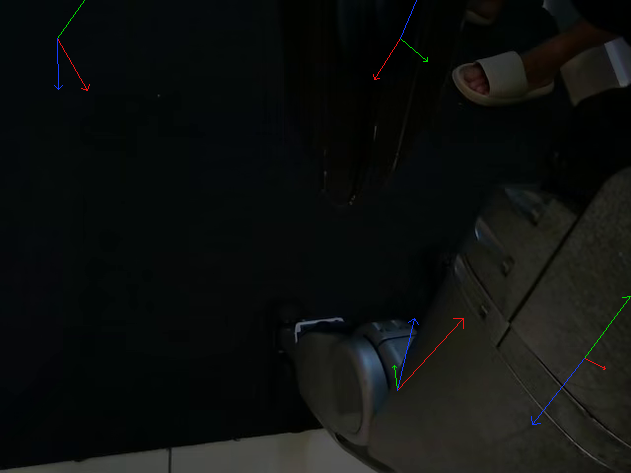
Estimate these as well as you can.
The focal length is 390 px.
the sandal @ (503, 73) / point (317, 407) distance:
80 cm.
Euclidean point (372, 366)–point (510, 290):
15 cm.
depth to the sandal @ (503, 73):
82 cm.
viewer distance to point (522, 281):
11 cm.
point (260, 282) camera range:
62 cm.
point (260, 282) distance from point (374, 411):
40 cm.
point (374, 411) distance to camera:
24 cm.
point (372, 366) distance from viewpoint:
25 cm.
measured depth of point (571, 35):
79 cm.
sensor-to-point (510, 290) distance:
12 cm.
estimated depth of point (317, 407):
34 cm.
